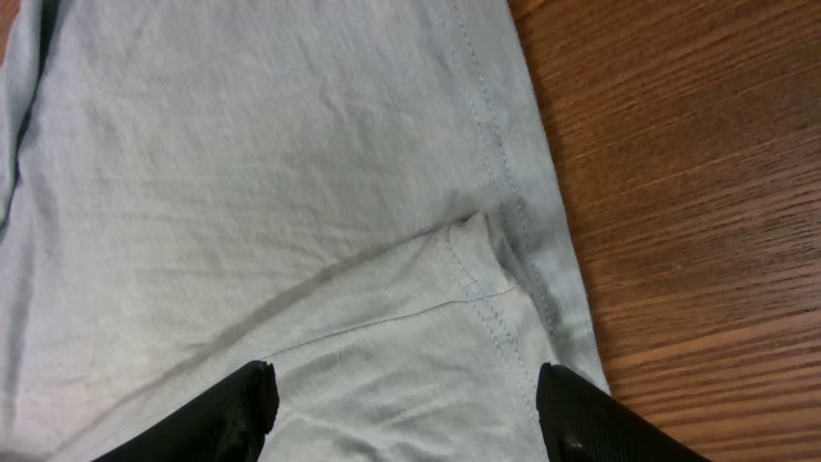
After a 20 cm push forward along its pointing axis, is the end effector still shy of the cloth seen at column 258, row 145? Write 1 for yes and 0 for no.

0

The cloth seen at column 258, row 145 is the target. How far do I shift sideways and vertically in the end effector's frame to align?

left: 6.3 cm / up: 3.1 cm

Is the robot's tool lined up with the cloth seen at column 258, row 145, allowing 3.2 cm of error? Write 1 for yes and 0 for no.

0

